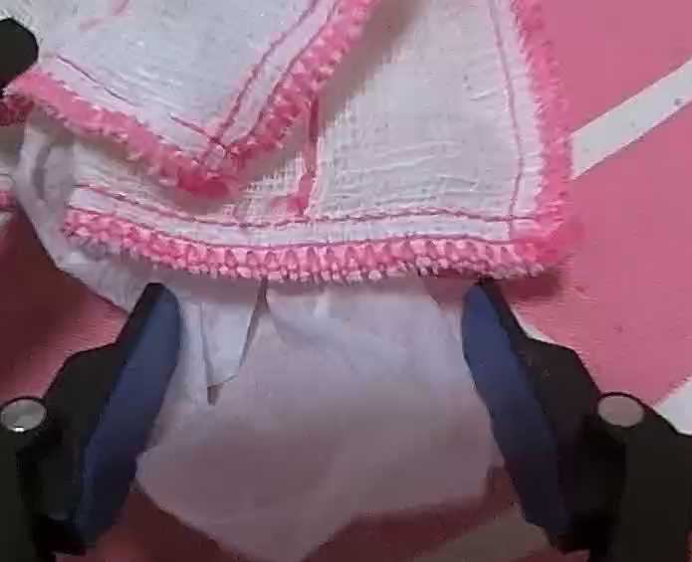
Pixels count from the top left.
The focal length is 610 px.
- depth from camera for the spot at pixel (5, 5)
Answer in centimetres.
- 12.9 centimetres
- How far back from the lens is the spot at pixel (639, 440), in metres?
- 0.076 metres
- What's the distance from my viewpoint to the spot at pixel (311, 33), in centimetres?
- 11.1 centimetres
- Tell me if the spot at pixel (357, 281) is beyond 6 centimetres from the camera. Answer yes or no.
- yes
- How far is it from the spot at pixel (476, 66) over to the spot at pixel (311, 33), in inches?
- 1.5 inches
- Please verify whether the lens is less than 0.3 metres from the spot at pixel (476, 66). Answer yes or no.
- yes
